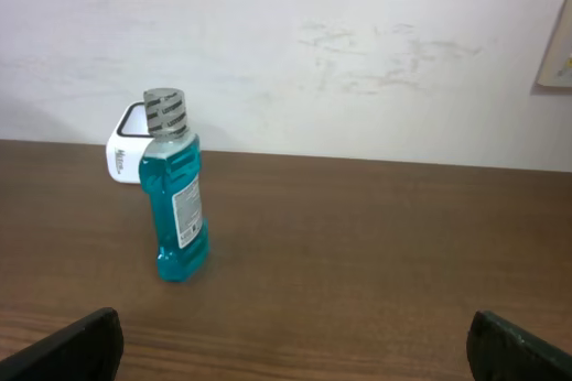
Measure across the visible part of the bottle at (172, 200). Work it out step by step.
True size ≈ 17.6 cm
Edge pixels: (162, 88), (180, 279)
Size in pixels = √((180 − 162)² + (279 − 88)²) = 192 px
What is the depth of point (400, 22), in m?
0.52
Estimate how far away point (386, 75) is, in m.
0.56
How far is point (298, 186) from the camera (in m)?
0.53
